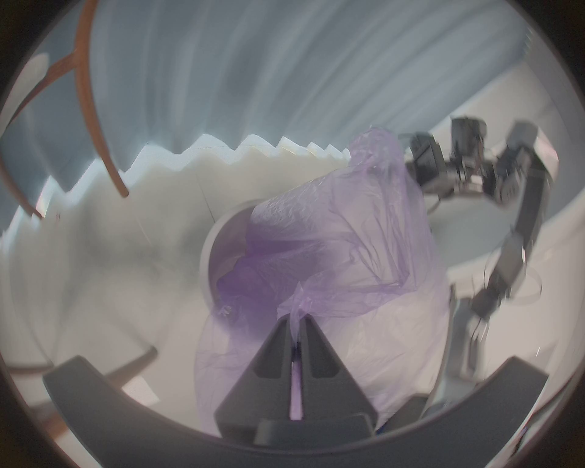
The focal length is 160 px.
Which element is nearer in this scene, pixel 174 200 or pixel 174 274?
pixel 174 274

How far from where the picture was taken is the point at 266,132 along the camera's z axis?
59.9 centimetres

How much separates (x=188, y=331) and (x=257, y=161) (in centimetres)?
63.4

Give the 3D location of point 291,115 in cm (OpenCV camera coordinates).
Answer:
(-0.3, -46.1, 52.2)

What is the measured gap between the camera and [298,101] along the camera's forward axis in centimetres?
47.2

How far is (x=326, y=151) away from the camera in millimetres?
900

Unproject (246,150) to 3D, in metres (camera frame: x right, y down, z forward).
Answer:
(-0.193, -0.357, 0.607)

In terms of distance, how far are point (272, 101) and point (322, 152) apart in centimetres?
49.0

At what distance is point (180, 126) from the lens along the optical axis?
0.32 m

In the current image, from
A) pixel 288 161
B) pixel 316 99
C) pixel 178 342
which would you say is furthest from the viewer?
pixel 288 161

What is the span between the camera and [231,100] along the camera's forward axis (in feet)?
1.22

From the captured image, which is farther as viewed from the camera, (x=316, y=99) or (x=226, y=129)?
(x=316, y=99)

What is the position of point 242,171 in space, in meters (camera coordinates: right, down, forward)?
(-0.188, -0.236, 0.554)

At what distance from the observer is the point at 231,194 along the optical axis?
0.49 meters

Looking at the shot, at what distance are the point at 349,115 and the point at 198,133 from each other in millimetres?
714

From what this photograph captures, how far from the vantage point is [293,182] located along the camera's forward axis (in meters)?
0.68

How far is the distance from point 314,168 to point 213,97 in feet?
1.90

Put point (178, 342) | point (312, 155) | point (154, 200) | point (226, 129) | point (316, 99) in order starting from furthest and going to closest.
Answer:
point (312, 155) → point (316, 99) → point (226, 129) → point (154, 200) → point (178, 342)

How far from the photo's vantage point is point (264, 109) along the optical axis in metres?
0.51

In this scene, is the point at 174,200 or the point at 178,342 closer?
the point at 178,342

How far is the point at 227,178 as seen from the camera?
51.0 cm

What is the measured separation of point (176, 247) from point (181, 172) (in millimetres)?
251

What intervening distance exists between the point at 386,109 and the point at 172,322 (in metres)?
1.34
